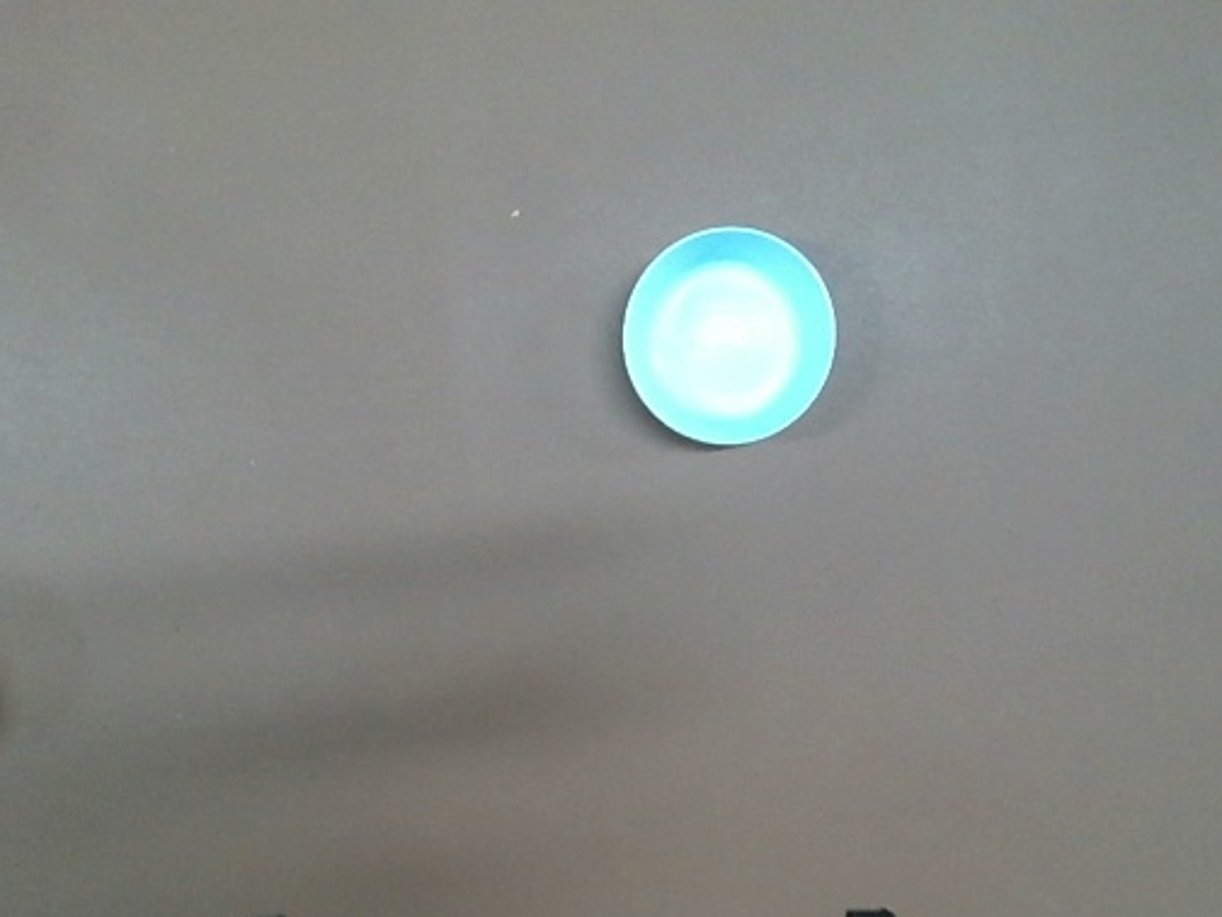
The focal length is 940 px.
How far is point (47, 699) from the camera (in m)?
0.620
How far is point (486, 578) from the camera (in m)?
0.598
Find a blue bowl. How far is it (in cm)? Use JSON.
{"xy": [731, 316], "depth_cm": 55.8}
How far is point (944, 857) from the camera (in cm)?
62.4
